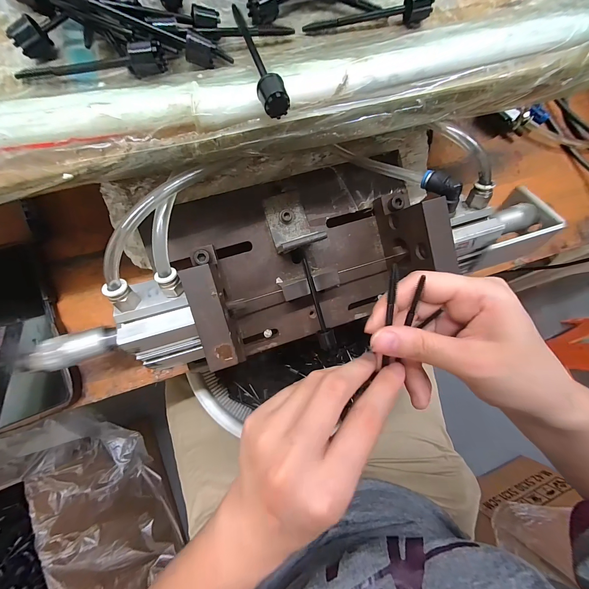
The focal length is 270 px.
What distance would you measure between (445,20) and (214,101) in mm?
182

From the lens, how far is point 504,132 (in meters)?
0.344

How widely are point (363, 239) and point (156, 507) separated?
0.665 metres

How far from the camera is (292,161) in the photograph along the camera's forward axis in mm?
257

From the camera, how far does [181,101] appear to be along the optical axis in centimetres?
14.4

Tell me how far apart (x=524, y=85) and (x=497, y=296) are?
0.161m

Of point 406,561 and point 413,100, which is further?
point 406,561

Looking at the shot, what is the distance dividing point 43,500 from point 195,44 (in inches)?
27.17

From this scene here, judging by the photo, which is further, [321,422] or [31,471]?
[31,471]

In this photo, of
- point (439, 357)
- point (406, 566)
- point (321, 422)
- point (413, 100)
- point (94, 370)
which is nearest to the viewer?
point (321, 422)

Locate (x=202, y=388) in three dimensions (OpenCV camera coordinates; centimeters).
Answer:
(-14.8, 15.1, 42.7)

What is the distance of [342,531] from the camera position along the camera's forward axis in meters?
0.281

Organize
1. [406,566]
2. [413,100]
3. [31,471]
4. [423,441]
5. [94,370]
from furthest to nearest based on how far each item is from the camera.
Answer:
[31,471], [423,441], [94,370], [406,566], [413,100]

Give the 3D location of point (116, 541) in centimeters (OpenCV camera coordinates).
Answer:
(-32.3, 44.9, 48.5)

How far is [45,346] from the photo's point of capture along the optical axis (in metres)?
0.189

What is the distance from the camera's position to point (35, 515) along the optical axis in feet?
1.472

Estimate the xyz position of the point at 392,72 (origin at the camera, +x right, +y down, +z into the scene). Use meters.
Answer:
(0.060, -0.136, 0.164)

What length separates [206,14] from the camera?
162mm

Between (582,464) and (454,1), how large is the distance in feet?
1.159

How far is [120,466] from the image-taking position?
50.7cm

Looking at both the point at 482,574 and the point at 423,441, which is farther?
the point at 423,441

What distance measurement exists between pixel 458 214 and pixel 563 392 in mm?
136

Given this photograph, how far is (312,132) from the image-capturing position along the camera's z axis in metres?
0.173
